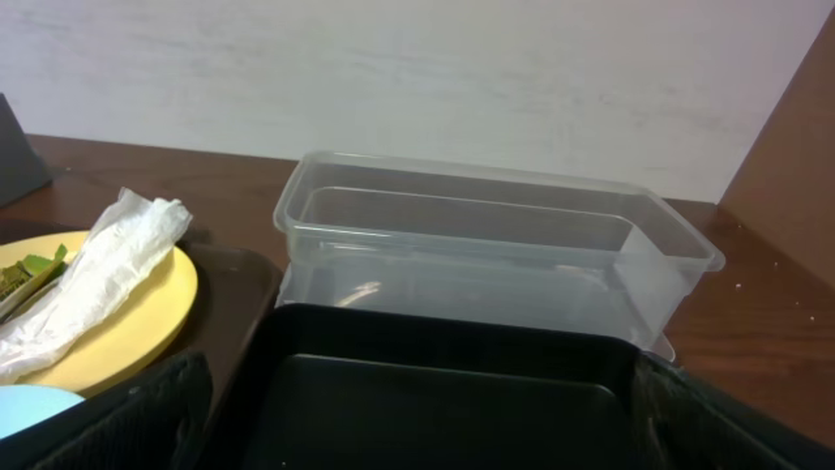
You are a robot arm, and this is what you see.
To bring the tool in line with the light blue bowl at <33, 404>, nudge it left.
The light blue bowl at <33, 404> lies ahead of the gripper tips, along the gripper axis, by 78 millimeters.
